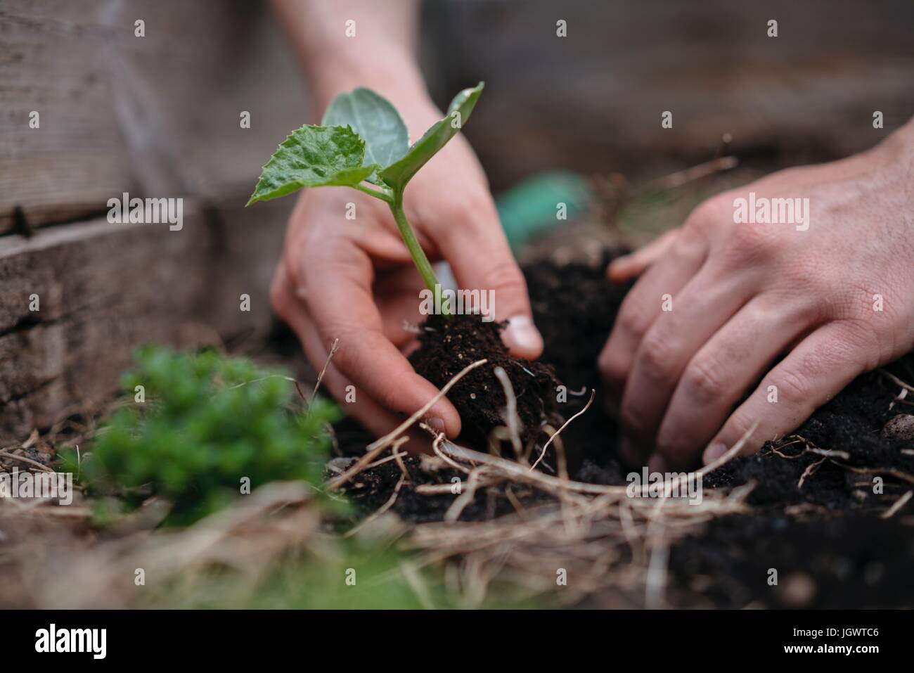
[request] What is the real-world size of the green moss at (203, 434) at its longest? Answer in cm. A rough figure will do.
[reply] ~10cm.
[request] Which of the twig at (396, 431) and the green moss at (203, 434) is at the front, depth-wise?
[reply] The green moss.
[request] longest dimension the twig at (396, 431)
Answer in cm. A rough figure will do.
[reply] ~8cm.
